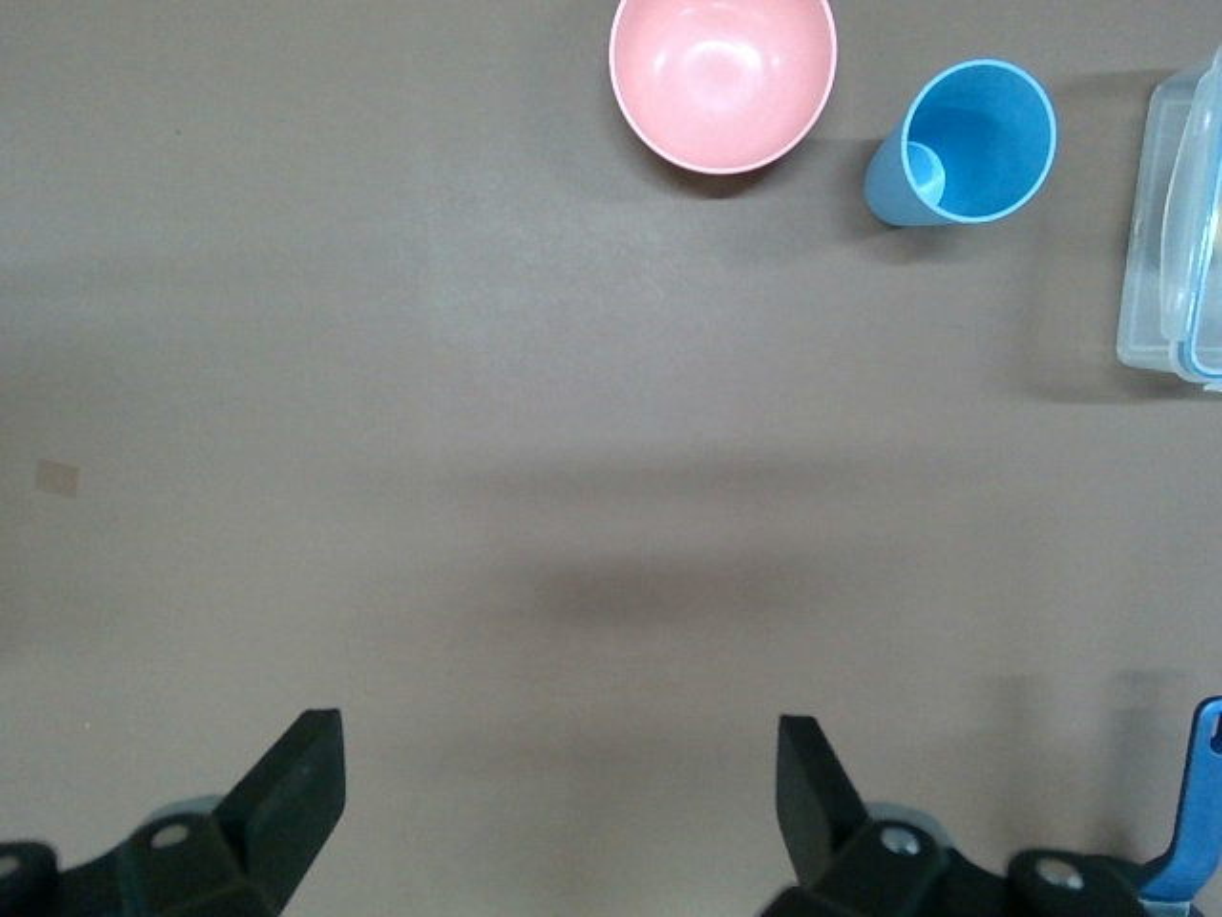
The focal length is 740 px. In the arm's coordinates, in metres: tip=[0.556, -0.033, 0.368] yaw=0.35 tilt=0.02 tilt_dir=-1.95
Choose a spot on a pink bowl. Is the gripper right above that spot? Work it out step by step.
Pink bowl: at (722, 81)
Going straight down, the gripper lands at: (602, 477)
Offset right in the image ≈ 0.083 m
Offset up in the image ≈ 0.262 m
Image right, in the arm's axes = (cos(yaw), sin(yaw)) = (cos(0.35), sin(0.35)) = (0.939, 0.343)
Image up, in the arm's axes = (-sin(yaw), cos(yaw)) = (-0.343, 0.939)
Move = offset right × image right + offset up × image up = 0.083 × (0.939, 0.343) + 0.262 × (-0.343, 0.939) = (-0.012, 0.274) m
Goal = tip + move = (0.556, -0.033) + (-0.012, 0.274) = (0.544, 0.241) m
Length of the move = √((-0.012)² + 0.274²) = 0.274 m
Lined up (within 0.02 m)? 0.274 ≥ 0.02, so no
